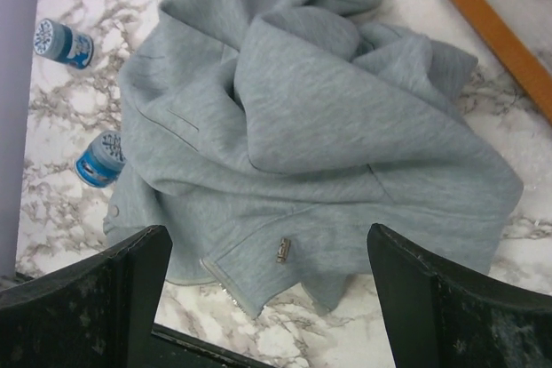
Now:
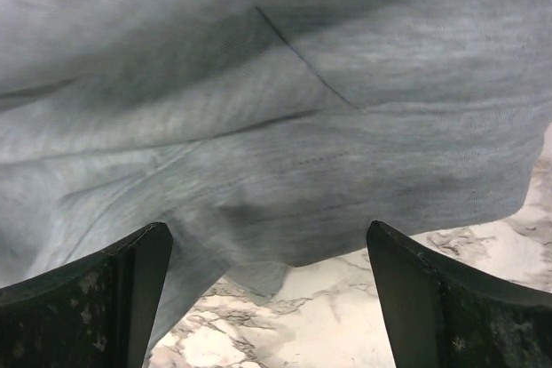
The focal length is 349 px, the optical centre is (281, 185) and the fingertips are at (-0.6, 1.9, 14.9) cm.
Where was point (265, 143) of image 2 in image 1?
[352, 211]
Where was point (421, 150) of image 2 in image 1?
[427, 232]
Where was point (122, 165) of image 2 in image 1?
[270, 207]
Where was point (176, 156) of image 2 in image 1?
[304, 209]
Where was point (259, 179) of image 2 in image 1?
[345, 228]
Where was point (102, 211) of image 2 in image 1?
[261, 226]
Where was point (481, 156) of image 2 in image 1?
[458, 242]
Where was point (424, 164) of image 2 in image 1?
[429, 240]
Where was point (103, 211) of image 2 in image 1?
[261, 226]
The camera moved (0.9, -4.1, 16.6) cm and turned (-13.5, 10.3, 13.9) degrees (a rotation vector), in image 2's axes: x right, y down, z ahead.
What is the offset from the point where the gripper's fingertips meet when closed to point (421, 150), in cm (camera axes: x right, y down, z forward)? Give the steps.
In image 1: (427, 232)
Lens distortion: small
Without the rotation = (427, 232) rotated by (13.5, -10.3, -13.9) degrees = (356, 122)
Shift in x = 356 − 421 = -65 px
Pixels from centre = 356 − 281 = 75 px
Depth = (focal length × move right − pixels from centre × move ahead) / shift = (349 × 0.9 − 75 × 16.6) / (-65) = (314.1 − 1245) / (-65) = -930.9 / (-65) = 14.3 cm
Right of the camera = (x − centre x) × depth / focal length = (421 − 281) × 14.3 / 349 = 5.7 cm
Down from the camera = (y − centre y) × depth / focal length = (150 − 185) × 14.3 / 349 = -1.4 cm
From the fingertips = (right, down, depth) − fingertips = (5.7, -1.4, 14.3) − (-0.6, 1.9, 14.9) = (6.3, -3.3, -0.6) cm
If I closed now, would that point be between the fingertips? no
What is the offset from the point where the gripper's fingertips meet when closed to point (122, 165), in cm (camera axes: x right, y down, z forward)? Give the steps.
In image 1: (270, 207)
Lens distortion: small
Without the rotation = (270, 207) rotated by (13.5, -10.3, -13.9) degrees = (202, 134)
Shift in x = 202 − 122 = 80 px
Pixels from centre = 202 − 281 = -79 px
Depth = (focal length × move right − pixels from centre × move ahead) / shift = (349 × 0.9 − (-79) × 16.6) / 80 = (314.1 − (-1311.4)) / 80 = 1625.5 / 80 = 20.3 cm
Right of the camera = (x − centre x) × depth / focal length = (122 − 281) × 20.3 / 349 = -9.2 cm
Down from the camera = (y − centre y) × depth / focal length = (165 − 185) × 20.3 / 349 = -1.2 cm
From the fingertips = (right, down, depth) − fingertips = (-9.2, -1.2, 20.3) − (-0.6, 1.9, 14.9) = (-8.6, -3.1, 5.4) cm
If I closed now, would that point be between the fingertips? no
